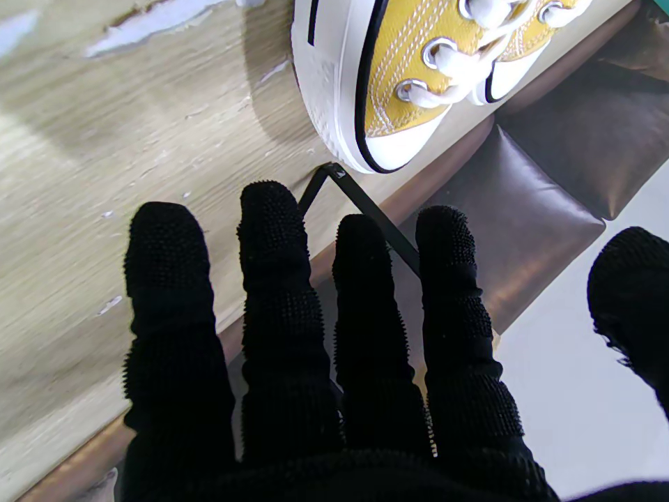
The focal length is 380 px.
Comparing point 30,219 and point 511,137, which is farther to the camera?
point 511,137

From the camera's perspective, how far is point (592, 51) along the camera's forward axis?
1.718 feet

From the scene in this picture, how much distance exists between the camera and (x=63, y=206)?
0.14 m

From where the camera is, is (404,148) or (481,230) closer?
(404,148)

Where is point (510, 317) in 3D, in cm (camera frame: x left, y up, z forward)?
(-21.1, -7.9, 44.2)

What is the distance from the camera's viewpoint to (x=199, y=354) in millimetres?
94

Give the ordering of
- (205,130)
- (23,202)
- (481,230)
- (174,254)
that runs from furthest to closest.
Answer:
1. (481,230)
2. (205,130)
3. (23,202)
4. (174,254)

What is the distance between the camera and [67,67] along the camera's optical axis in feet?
0.32

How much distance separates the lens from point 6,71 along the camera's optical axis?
0.09 meters

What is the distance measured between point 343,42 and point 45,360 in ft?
0.73

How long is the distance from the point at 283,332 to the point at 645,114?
0.64 metres

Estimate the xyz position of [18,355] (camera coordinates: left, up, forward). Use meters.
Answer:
(0.150, -0.050, 0.191)

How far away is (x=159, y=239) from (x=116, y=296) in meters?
0.15

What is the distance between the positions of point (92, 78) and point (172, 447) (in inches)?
3.76

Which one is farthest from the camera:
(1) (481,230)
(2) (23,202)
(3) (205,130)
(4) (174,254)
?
(1) (481,230)

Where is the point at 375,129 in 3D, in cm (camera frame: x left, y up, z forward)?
(-1.7, 5.0, 15.6)

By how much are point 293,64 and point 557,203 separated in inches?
17.34

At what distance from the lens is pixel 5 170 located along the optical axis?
0.360ft

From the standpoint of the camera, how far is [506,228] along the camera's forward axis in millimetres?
469

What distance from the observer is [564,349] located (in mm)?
432

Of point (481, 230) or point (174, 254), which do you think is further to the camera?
point (481, 230)

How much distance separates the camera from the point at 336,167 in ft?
0.85

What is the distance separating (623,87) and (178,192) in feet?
2.03
